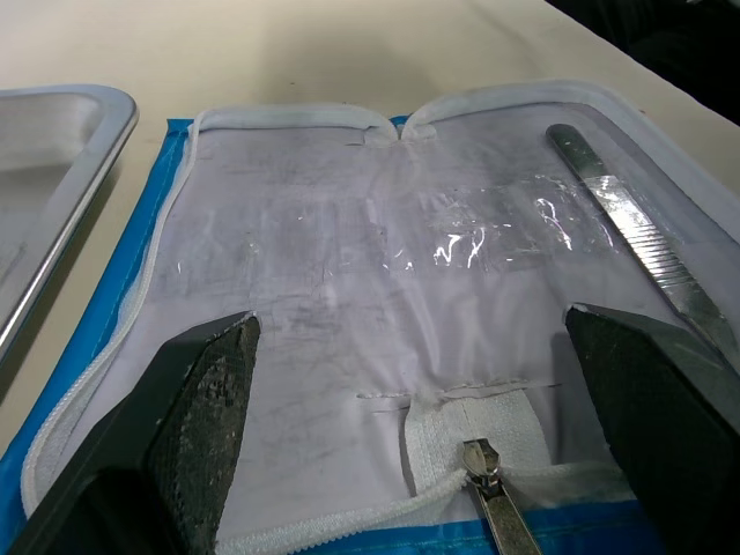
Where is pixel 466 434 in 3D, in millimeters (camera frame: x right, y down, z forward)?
(19, 33, 93)

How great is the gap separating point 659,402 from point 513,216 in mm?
78

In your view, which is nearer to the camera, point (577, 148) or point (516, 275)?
point (516, 275)

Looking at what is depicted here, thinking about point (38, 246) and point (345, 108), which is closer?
point (38, 246)

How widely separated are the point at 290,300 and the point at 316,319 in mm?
10

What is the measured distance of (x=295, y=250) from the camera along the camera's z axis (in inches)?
5.26

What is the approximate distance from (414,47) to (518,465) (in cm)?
24.7

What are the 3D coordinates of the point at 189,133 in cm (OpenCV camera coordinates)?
(-7.3, -5.6, 18.0)

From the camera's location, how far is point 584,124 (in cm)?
17.5

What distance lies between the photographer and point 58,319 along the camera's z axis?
0.120 metres

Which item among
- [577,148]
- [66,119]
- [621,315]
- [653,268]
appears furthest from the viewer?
[66,119]

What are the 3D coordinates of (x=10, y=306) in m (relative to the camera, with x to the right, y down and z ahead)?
(-0.086, 0.008, 0.105)

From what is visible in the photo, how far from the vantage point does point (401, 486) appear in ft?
0.285

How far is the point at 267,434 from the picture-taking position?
0.315 feet

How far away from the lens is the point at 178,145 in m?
0.178

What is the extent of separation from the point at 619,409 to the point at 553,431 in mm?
17

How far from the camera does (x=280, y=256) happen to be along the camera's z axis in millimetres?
133

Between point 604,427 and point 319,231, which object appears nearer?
point 604,427

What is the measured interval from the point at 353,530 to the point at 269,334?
0.050 m

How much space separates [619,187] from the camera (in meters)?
0.144

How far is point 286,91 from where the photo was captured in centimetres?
22.8

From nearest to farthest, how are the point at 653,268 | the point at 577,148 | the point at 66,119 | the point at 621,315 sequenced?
the point at 621,315, the point at 653,268, the point at 577,148, the point at 66,119

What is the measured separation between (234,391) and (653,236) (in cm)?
11.9
